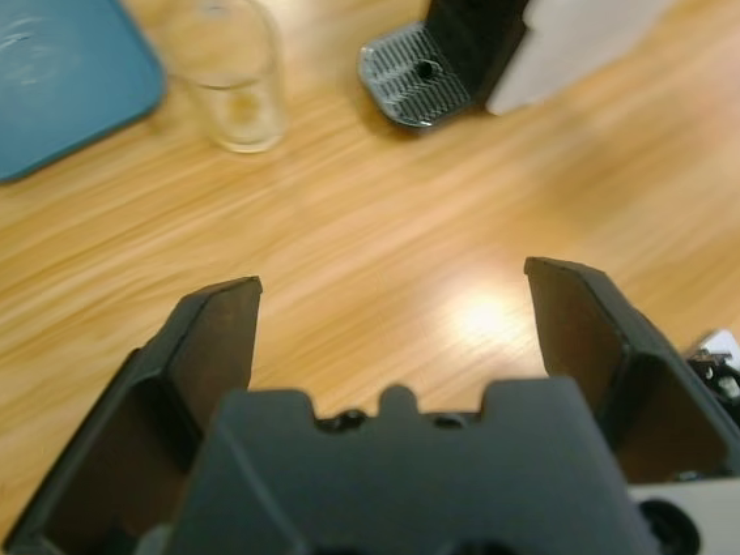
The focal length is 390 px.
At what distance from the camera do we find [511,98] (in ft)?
1.110

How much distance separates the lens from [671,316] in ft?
1.115

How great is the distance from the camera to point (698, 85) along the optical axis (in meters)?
0.396

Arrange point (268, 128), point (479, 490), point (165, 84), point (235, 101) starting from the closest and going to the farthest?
point (479, 490) < point (235, 101) < point (268, 128) < point (165, 84)

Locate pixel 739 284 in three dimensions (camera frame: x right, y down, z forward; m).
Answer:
(0.354, 0.006, 0.354)

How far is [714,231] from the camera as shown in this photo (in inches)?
14.30

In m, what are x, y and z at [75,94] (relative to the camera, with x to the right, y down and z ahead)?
(-0.232, -0.144, 0.322)

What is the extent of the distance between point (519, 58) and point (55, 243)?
365mm

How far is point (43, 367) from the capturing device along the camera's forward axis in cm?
27.9

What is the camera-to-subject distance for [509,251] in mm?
336

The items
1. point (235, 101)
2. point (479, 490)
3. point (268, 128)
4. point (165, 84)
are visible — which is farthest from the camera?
point (165, 84)

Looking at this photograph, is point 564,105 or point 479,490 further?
point 564,105

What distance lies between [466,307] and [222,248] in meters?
0.201

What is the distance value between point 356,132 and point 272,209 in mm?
99

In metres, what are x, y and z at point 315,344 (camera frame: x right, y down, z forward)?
(-0.042, 0.052, 0.303)

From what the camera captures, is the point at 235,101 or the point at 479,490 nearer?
the point at 479,490

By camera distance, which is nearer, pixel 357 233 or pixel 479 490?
pixel 479 490

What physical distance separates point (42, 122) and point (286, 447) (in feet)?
1.264

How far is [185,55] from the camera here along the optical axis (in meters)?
0.339

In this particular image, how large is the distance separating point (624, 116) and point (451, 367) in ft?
0.980

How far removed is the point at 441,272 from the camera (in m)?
0.326

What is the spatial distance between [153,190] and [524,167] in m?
0.312

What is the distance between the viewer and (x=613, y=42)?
0.341 metres
